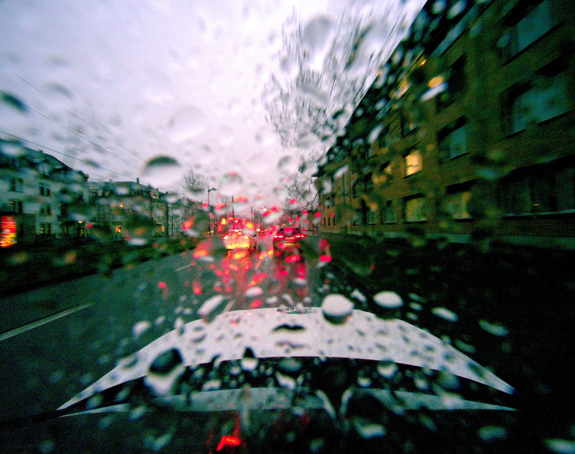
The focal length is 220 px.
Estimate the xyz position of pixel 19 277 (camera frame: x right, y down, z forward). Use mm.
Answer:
(-8068, 1522, 6381)

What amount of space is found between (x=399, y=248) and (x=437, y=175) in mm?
5817

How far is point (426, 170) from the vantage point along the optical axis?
47.6 ft

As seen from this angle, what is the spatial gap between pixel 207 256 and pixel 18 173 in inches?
1735

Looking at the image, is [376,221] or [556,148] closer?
[556,148]

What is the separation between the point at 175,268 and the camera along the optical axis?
833cm

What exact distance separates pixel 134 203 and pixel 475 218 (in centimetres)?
7592

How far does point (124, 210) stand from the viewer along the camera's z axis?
205 ft

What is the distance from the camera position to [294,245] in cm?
1149

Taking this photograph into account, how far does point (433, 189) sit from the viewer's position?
547 inches

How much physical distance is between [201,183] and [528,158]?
74.1 ft

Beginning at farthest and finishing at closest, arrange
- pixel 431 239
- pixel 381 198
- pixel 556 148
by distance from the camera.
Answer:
pixel 381 198 > pixel 431 239 > pixel 556 148

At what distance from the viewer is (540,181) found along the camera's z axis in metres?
8.50

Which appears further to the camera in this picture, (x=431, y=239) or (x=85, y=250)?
(x=85, y=250)

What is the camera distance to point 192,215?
21.2 metres

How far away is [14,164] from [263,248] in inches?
1881

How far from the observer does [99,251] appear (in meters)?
16.8

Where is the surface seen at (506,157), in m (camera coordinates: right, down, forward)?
(9.45, -2.98, 9.47)

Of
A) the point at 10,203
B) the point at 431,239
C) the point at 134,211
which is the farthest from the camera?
the point at 134,211

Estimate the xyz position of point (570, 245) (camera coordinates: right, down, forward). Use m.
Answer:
(9.70, 0.68, 7.49)

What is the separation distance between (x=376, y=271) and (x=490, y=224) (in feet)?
26.4

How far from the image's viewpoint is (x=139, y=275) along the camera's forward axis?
23.4ft
